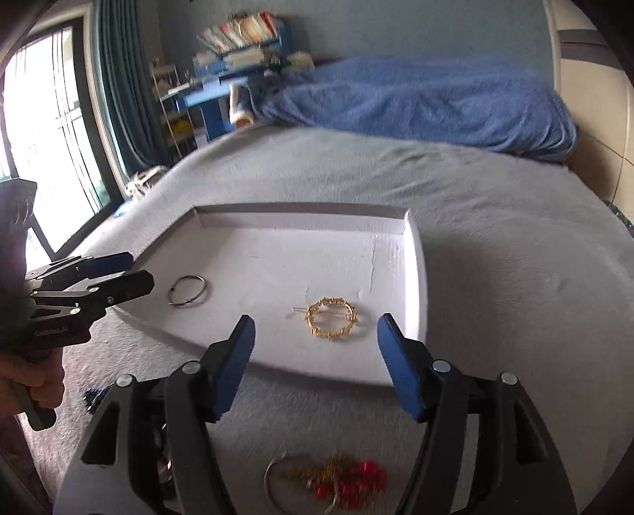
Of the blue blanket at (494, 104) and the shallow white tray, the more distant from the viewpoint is the blue blanket.
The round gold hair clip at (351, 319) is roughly 3.8 centimetres across.
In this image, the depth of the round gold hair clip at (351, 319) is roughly 18.4 centimetres.
